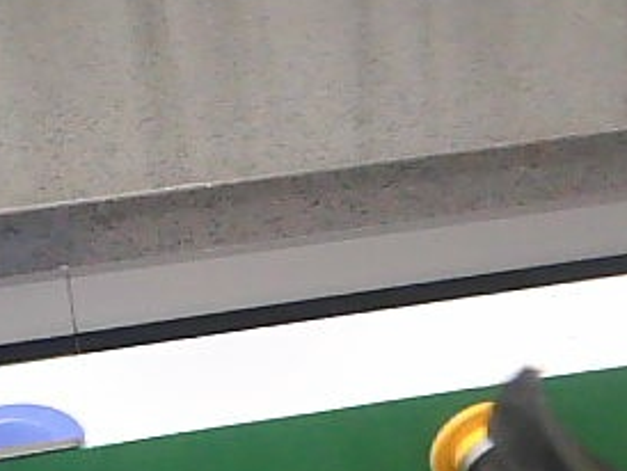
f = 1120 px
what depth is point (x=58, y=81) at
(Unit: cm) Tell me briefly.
Depth: 73.9 centimeters.
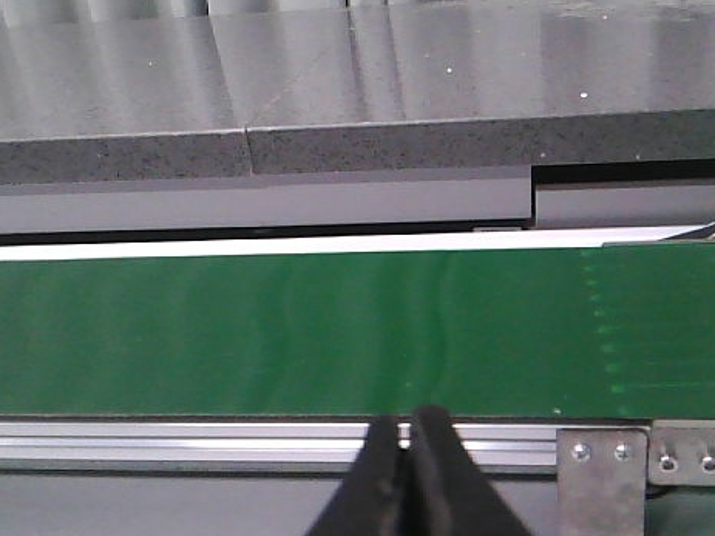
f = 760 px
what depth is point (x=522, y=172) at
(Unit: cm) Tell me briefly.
Depth: 58.4 centimeters.
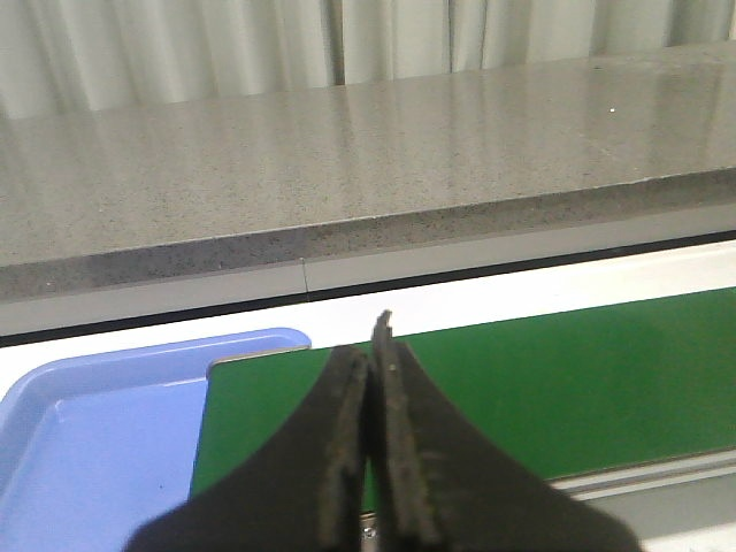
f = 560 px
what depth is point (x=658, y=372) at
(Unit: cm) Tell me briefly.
Depth: 38.3 centimeters.
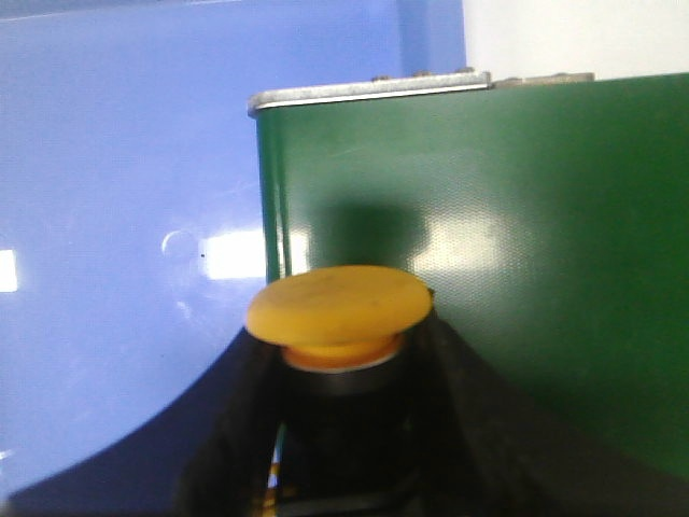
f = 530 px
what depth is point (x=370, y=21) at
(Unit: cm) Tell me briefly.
Depth: 23.7 centimeters.
